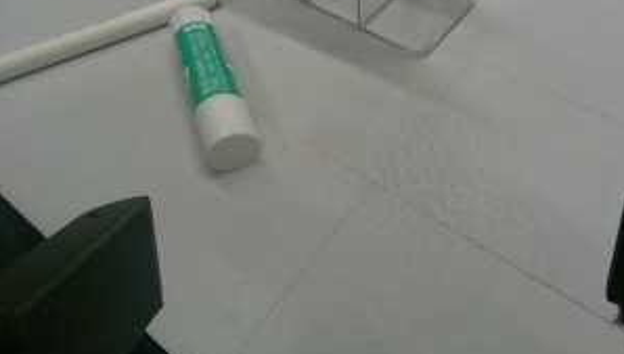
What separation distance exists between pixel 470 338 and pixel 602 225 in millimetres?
76

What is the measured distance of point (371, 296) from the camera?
182 mm

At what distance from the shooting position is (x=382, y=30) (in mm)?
251

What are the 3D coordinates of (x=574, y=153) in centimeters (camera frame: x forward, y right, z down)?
(20.2, 12.1, -1.1)

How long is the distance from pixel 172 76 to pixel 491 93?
17.3 cm

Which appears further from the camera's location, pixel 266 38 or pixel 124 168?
pixel 266 38

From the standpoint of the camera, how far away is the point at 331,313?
181 mm

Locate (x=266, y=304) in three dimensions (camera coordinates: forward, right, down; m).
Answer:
(0.187, -0.018, 0.052)

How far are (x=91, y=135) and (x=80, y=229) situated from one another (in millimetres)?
187

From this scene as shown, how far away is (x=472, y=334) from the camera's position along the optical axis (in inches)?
6.67

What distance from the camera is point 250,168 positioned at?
0.729ft

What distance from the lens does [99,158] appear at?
0.24 m

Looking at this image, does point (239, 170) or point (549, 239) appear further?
point (239, 170)

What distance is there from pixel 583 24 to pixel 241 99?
19.0cm

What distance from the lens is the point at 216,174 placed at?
22.3 centimetres

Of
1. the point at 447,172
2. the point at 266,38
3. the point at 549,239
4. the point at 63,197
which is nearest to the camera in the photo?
the point at 549,239

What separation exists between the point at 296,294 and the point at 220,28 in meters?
0.17

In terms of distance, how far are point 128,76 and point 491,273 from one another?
0.718ft

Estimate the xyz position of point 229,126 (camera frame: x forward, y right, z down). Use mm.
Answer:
(204, -36, -22)

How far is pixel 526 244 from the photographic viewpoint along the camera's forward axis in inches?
7.24

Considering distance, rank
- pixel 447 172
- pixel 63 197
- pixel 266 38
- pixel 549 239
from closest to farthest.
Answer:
pixel 549 239 < pixel 447 172 < pixel 63 197 < pixel 266 38

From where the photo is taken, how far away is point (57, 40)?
27.3cm

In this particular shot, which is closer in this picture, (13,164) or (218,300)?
(218,300)
